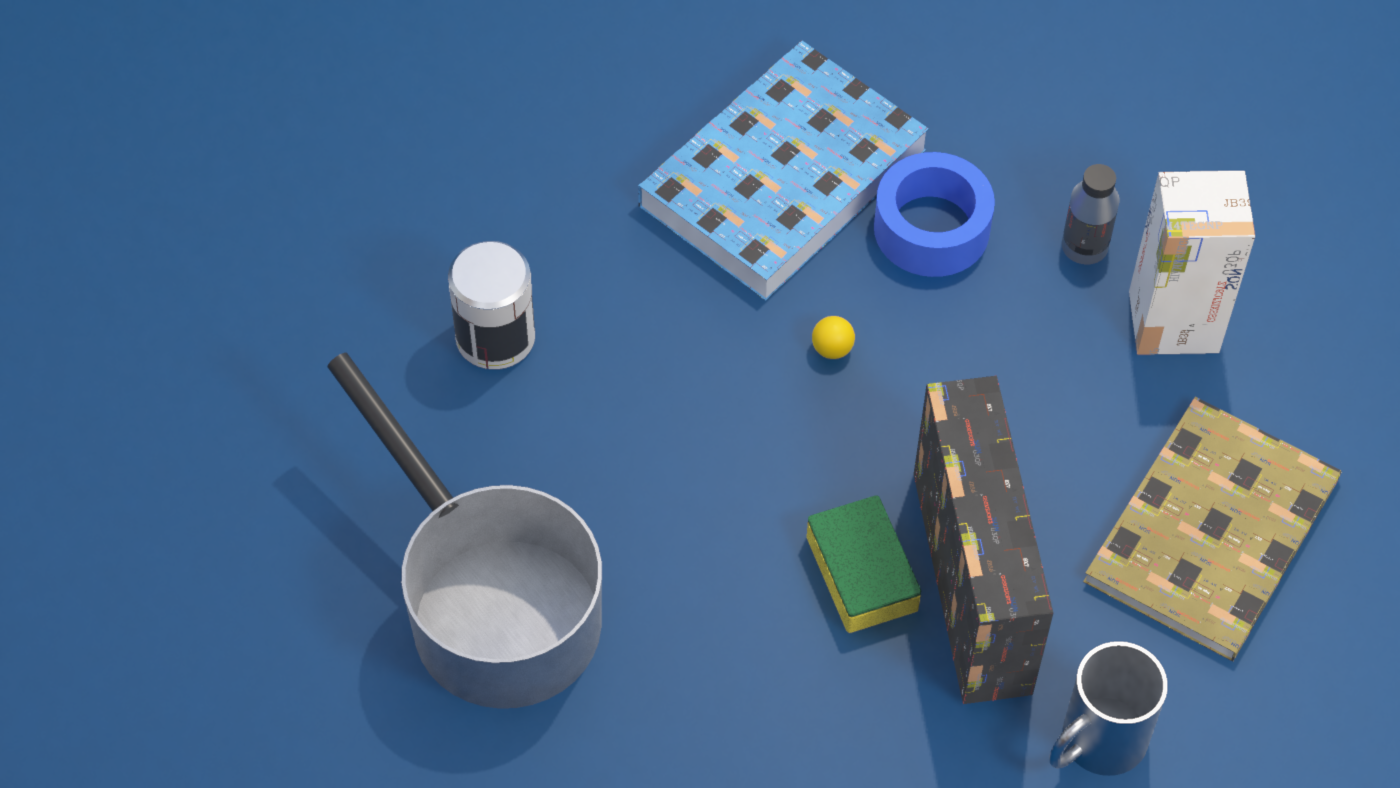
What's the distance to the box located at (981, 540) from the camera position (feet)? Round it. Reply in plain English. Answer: 8 ft.
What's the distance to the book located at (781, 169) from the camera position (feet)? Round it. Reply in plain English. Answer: 9 ft.
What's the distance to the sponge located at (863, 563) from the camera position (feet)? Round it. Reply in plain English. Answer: 8 ft.
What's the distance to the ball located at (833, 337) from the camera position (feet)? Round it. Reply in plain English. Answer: 8 ft.
